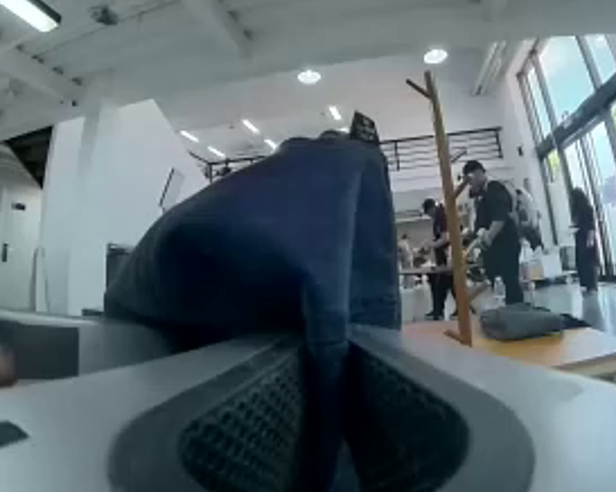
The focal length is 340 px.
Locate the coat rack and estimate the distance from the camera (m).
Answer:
(447,197), 0.898 m

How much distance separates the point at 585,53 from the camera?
10.784ft

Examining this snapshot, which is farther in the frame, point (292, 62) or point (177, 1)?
point (292, 62)

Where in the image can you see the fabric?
(265, 242)

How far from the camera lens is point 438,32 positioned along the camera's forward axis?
1967 mm

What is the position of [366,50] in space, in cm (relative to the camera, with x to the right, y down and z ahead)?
(42.3, -140.5, 217.2)

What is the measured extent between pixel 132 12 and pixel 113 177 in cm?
174.0

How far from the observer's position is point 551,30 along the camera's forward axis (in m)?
1.766

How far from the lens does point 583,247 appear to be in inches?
161.58

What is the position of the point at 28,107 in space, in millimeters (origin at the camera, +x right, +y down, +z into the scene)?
(-3213, -1389, 3058)

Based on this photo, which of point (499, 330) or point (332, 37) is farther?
point (332, 37)

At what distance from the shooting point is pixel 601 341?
104.9 cm

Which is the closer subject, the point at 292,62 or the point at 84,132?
the point at 292,62

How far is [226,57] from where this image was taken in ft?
7.910

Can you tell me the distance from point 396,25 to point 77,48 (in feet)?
8.777

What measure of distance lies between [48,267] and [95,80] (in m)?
1.921

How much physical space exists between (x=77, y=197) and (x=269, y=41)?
2.159 metres

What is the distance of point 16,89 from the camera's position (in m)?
2.817

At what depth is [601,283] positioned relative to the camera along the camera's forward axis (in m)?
4.308
